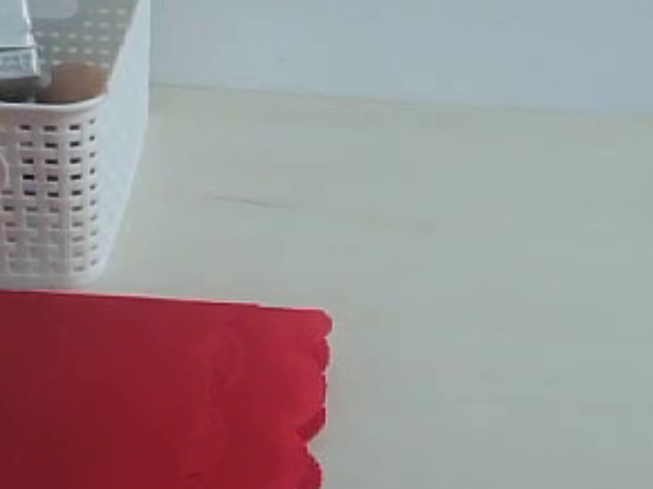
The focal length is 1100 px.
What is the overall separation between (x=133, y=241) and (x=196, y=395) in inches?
5.41

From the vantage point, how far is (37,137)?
0.449 meters

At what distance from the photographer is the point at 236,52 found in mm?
680

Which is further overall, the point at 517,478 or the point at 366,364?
the point at 366,364

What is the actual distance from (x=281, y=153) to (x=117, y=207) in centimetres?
11.9

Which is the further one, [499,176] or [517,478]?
[499,176]

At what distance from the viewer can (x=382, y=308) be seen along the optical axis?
0.490m

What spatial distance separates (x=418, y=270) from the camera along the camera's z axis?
1.703 feet

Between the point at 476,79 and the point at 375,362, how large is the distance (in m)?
0.281

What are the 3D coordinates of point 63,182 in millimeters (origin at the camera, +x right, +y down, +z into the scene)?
(-107, -25, 463)

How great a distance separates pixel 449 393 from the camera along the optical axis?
440 mm

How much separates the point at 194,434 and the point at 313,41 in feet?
1.110

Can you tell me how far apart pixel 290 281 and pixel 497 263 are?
3.98 inches

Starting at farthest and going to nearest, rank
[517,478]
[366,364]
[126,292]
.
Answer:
1. [126,292]
2. [366,364]
3. [517,478]

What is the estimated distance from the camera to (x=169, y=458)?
385 mm

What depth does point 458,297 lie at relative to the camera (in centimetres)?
50.2

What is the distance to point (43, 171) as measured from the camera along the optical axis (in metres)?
0.459

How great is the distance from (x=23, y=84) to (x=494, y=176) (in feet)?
0.814

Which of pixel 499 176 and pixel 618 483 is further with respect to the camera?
pixel 499 176

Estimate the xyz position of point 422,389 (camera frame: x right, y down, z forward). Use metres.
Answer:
(0.039, 0.058, 0.441)

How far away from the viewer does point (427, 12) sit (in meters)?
0.660

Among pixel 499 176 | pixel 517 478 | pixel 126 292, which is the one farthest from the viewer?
pixel 499 176

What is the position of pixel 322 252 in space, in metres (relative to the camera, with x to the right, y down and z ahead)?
(-0.002, 0.004, 0.529)
